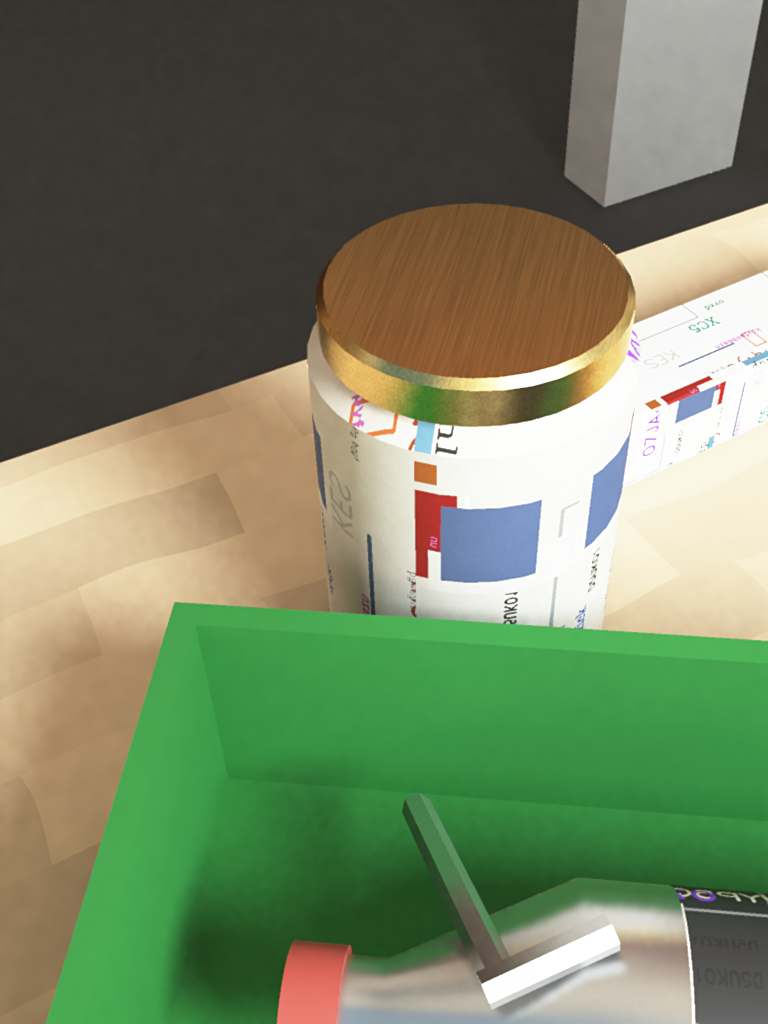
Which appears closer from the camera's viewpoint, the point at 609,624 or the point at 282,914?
the point at 282,914

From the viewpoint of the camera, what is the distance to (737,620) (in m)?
0.41

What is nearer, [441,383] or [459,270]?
[441,383]

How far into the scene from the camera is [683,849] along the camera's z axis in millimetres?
349

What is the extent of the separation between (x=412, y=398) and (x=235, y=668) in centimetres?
9.3

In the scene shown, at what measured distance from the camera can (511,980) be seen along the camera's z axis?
249mm

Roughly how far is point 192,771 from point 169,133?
2185 millimetres

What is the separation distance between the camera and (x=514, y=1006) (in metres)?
0.26

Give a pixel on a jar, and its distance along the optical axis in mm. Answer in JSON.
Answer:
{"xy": [473, 416], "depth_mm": 289}

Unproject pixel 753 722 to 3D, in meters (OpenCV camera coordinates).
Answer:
(0.097, 0.056, 0.322)

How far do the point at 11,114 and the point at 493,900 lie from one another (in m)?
2.37

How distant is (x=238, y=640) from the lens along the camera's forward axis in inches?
12.67

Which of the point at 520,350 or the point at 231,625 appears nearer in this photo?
the point at 520,350

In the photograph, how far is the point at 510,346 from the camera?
0.29 metres

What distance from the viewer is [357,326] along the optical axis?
29.9 cm

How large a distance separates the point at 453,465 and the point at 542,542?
0.04 metres

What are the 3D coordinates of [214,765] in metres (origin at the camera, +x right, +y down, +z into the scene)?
(-0.049, 0.073, 0.350)

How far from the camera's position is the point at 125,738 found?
38.6 cm
